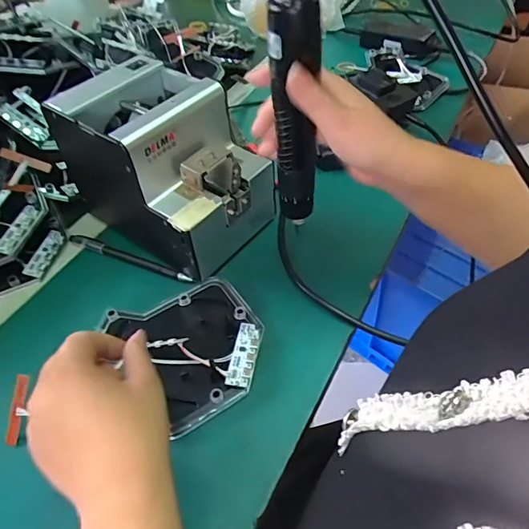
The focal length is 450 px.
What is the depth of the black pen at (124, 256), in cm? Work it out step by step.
Opposite edges: (70, 235), (193, 282)
True span parallel to the image plane: about 13.9 cm
Span in pixels = sqrt((193 - 70)^2 + (282 - 235)^2) = 132 px
Depth = focal length * true span / span in pixels = 450 * 13.9 / 132 = 47.4 cm
